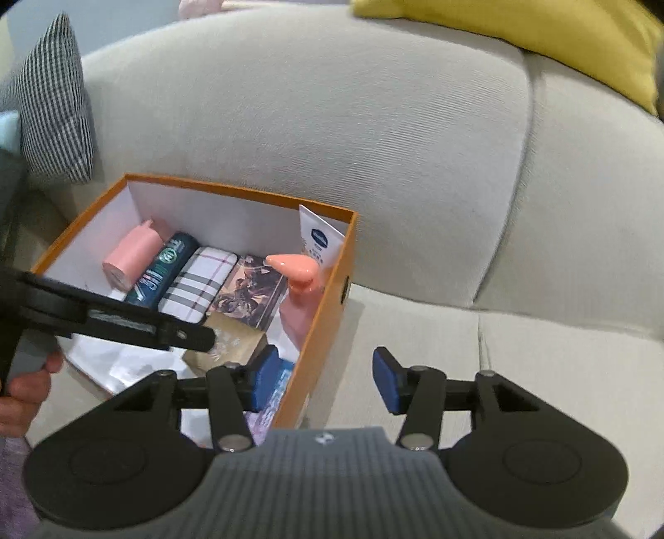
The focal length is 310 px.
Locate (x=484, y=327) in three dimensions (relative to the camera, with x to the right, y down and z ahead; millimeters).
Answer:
(175, 50, 327)

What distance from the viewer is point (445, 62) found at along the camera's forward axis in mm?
224

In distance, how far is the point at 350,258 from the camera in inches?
10.25

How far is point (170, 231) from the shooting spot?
0.355 m

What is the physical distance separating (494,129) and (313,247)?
0.671 feet

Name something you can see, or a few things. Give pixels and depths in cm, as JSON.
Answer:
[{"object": "sofa seat", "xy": [519, 344], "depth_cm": 30.7}]

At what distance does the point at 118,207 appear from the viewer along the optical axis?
30.9cm

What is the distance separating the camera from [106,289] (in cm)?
31.9

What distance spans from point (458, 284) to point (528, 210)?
0.388ft

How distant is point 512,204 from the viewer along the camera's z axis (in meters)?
0.273

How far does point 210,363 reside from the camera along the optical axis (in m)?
0.239

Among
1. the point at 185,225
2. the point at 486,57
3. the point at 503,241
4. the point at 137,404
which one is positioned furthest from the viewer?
the point at 185,225

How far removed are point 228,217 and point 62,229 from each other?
43.4cm

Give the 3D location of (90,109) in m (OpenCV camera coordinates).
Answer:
(-0.330, -0.239, 0.286)

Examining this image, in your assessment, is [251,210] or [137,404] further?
[251,210]

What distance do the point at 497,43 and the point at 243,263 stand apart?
0.362 m

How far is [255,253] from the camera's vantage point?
0.339m

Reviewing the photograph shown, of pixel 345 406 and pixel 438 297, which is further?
pixel 438 297
